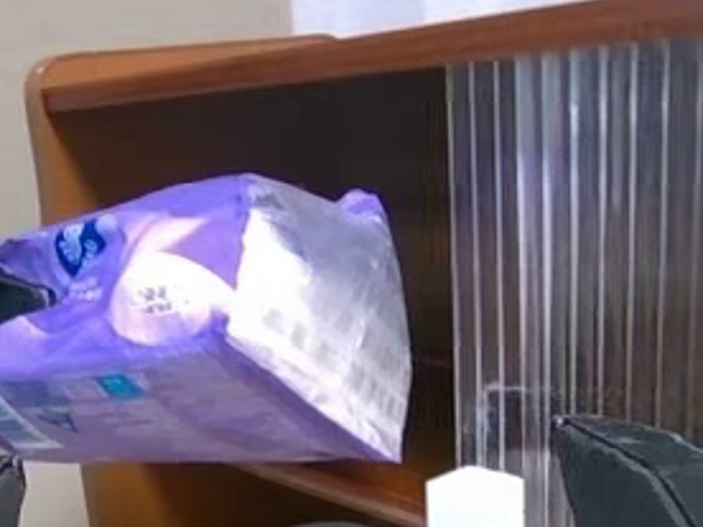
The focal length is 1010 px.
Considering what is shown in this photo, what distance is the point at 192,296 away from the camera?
0.761 feet

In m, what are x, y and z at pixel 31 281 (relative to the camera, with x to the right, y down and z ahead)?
(-0.098, 0.005, 0.301)

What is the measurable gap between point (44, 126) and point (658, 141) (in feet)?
0.74

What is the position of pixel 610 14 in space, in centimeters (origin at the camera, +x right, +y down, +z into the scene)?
(5.1, -5.0, 22.4)

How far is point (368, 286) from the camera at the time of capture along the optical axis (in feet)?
0.87

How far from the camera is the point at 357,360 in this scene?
254mm

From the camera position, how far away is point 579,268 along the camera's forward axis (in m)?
0.25

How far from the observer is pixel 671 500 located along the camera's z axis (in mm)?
87

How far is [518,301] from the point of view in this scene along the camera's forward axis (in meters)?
0.25

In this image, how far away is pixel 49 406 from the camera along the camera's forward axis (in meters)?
0.26

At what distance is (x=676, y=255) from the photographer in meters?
0.24

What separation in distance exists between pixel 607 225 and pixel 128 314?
11.3 cm

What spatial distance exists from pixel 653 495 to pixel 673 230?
162mm

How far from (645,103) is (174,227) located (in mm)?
111

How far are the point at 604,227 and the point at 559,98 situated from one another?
0.103 ft

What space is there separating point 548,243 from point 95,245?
0.12m

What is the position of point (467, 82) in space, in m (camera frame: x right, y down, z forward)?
(0.026, -0.042, 0.251)

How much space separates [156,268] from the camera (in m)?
0.24
